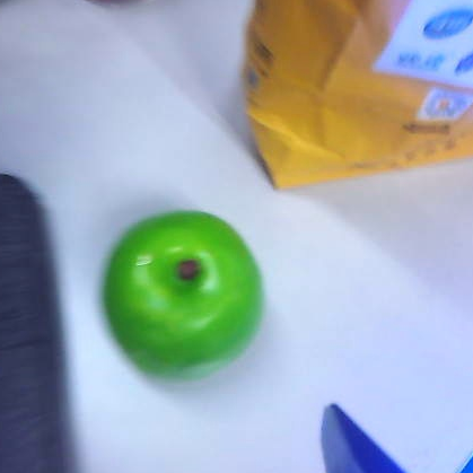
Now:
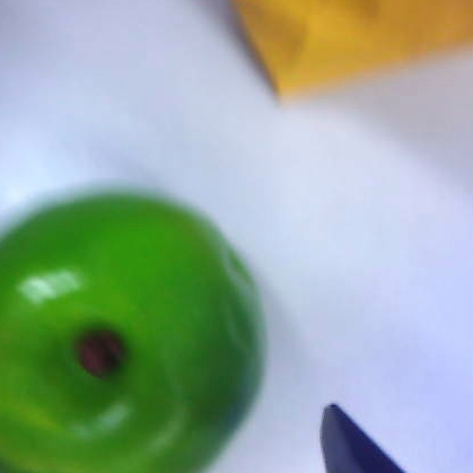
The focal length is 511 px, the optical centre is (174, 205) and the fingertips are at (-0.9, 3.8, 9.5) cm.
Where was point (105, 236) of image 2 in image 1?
[191, 222]
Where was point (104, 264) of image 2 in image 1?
[192, 232]
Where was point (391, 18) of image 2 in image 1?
[331, 146]
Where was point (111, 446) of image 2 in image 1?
[193, 310]
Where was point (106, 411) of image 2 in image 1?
[191, 294]
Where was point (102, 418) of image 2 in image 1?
[189, 297]
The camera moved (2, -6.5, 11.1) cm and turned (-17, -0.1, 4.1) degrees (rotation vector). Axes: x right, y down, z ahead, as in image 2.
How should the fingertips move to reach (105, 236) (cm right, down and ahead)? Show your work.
Match in image 1: (191, 222)
Lens distortion: small
Without the rotation = (191, 222) rotated by (17, 0.1, -4.1) degrees = (188, 66)
Parallax in y = 66 - 236 = -170 px
Pixels from centre = 66 - 205 = -139 px
Depth = (focal length * move down - pixels from centre * move ahead) / parallax = (511 * (-6.5) - (-139) * 11.1) / (-170) = (-3321.5 - (-1542.9)) / (-170) = -1778.6 / (-170) = 10.5 cm
Right of the camera = (x - centre x) * depth / focal length = (105 - 174) * 10.5 / 511 = -1.4 cm
Down from the camera = (y - centre y) * depth / focal length = (236 - 205) * 10.5 / 511 = 0.6 cm
Offset = (right, down, depth) - fingertips = (-1.4, 0.6, 10.5) - (-0.9, 3.8, 9.5) = (-0.5, -3.2, 1.0) cm
Would closing now pinch that exact spot? no
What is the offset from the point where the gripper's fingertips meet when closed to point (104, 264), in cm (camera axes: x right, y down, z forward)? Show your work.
Match in image 1: (192, 232)
Lens distortion: small
Without the rotation = (192, 232) rotated by (17, 0.1, -4.1) degrees = (190, 76)
Parallax in y = 76 - 264 = -188 px
Pixels from centre = 76 - 205 = -129 px
Depth = (focal length * move down - pixels from centre * move ahead) / parallax = (511 * (-6.5) - (-129) * 11.1) / (-188) = (-3321.5 - (-1431.9)) / (-188) = -1889.6 / (-188) = 10.1 cm
Right of the camera = (x - centre x) * depth / focal length = (104 - 174) * 10.1 / 511 = -1.4 cm
Down from the camera = (y - centre y) * depth / focal length = (264 - 205) * 10.1 / 511 = 1.2 cm
Offset = (right, down, depth) - fingertips = (-1.4, 1.2, 10.1) - (-0.9, 3.8, 9.5) = (-0.5, -2.6, 0.6) cm
Would closing now pinch that exact spot? no
